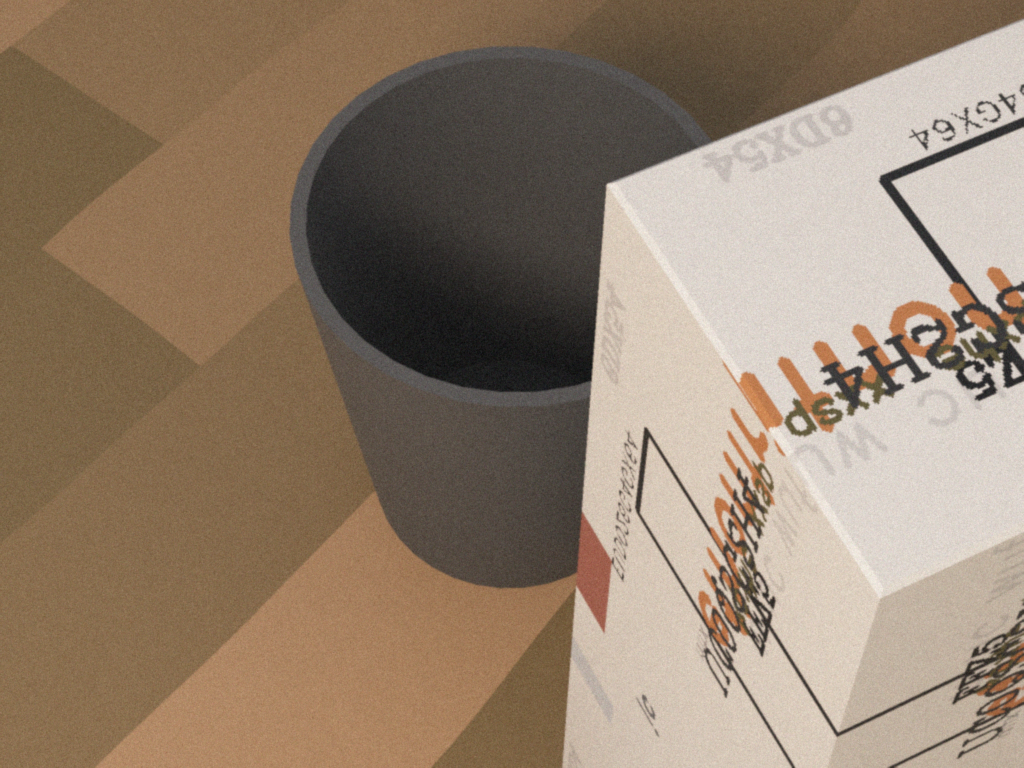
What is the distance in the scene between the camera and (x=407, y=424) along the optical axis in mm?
424

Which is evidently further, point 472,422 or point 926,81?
point 472,422

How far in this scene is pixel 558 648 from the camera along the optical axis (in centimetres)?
48.0

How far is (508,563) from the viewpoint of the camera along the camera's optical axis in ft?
1.555

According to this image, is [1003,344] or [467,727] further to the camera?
[467,727]

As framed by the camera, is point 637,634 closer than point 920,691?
No

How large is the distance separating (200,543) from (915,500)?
0.805 ft

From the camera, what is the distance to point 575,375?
51.1 centimetres

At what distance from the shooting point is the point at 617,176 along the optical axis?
462 millimetres

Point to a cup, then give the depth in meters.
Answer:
(474, 289), 0.495 meters

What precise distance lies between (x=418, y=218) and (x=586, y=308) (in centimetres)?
4.5

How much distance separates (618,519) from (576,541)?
11.5cm

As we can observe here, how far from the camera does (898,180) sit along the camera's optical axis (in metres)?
0.302

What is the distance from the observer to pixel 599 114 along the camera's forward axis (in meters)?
0.453

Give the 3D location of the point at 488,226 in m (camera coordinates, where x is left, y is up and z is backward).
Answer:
(0.005, 0.033, -0.482)

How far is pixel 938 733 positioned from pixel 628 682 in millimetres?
77

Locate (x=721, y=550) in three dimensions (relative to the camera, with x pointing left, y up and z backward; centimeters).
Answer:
(-2.8, -2.3, -31.6)

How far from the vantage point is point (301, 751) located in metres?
0.467
